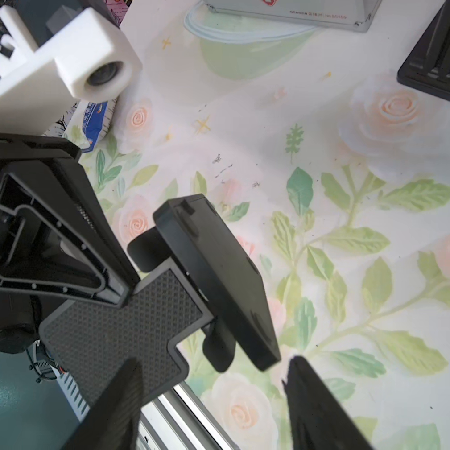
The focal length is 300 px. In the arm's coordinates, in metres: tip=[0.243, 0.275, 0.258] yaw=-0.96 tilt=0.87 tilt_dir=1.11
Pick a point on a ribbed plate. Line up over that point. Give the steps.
Ribbed plate: at (117, 325)
Spot straight below the gripper: (335, 312)
Error right in the picture ≈ -0.071 m
Error up in the picture ≈ 0.006 m (measured in the arm's xy plane; from this camera angle, the point appears below the landing spot)
Picture right, in the arm's axes = (cos(yaw), sin(yaw)) = (cos(-0.96), sin(-0.96)) = (0.574, -0.819)
Picture up, in the arm's axes = (-sin(yaw), cos(yaw)) = (0.819, 0.574)
Move = error right × picture right + error up × picture up = -0.071 × (0.574, -0.819) + 0.006 × (0.819, 0.574) = (-0.036, 0.062) m
Goal = tip + move = (0.243, 0.275) + (-0.036, 0.062) = (0.207, 0.337) m
Length of the move = √((-0.036)² + 0.062²) = 0.072 m
Lined up to begin with (within 0.02 m)? 0.072 ≥ 0.02, so no
